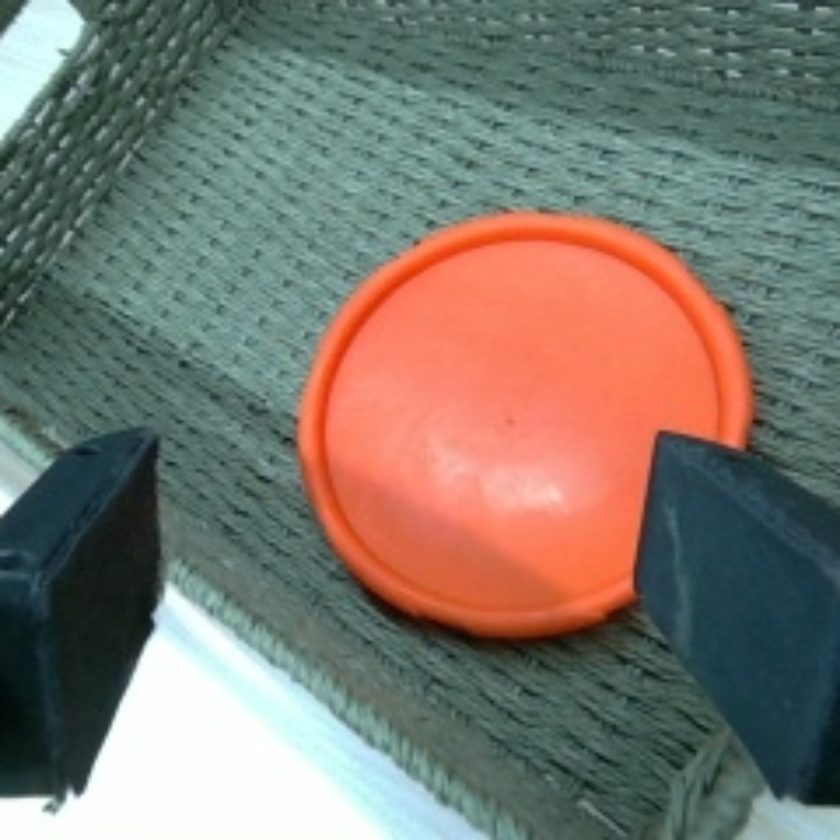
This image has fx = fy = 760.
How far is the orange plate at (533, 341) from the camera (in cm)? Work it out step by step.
Real size ≈ 14.9 cm
Opposite edges: (386, 596), (642, 236)
Apparent size = √((642 − 386)² + (596 − 236)²) = 442 px
Depth = focal length × real size ÷ apparent size = 760 × 14.9 ÷ 442 = 25.6 cm
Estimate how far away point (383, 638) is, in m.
0.271
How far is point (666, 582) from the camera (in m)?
0.096
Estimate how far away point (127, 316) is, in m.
0.382
